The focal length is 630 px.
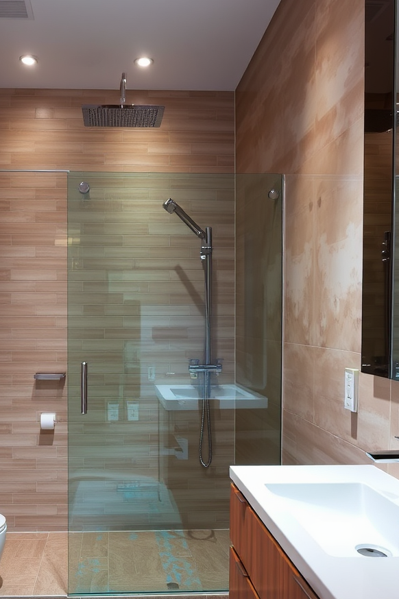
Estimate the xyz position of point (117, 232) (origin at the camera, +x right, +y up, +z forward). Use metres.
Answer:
(-0.36, 0.29, 2.79)

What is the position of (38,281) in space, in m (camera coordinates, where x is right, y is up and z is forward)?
(-0.97, 0.11, 3.77)

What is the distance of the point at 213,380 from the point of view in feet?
9.34

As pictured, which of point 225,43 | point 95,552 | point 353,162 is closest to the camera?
point 353,162

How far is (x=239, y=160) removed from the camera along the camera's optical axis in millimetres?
3892

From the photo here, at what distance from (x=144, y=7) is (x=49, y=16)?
45cm

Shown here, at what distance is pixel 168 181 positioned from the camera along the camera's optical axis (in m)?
2.85

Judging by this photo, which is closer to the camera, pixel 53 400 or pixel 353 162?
pixel 353 162

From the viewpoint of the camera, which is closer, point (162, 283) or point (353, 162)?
point (353, 162)

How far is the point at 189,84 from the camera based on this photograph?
3.92 m

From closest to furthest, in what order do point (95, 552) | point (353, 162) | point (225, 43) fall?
point (353, 162), point (95, 552), point (225, 43)

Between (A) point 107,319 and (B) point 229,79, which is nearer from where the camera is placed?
(A) point 107,319

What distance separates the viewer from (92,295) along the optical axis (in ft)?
9.08

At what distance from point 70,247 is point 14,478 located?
1.68 m

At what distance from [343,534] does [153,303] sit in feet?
4.79

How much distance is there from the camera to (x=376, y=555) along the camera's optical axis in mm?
1488

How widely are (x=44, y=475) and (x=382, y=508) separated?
2.57 meters

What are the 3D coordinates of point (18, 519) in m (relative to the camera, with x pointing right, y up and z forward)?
(-1.09, -1.33, 3.64)

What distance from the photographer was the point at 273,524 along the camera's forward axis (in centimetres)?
138

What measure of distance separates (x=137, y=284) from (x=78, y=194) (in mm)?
469

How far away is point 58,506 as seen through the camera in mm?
3679

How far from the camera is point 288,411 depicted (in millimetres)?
2745

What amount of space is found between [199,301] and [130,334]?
341mm
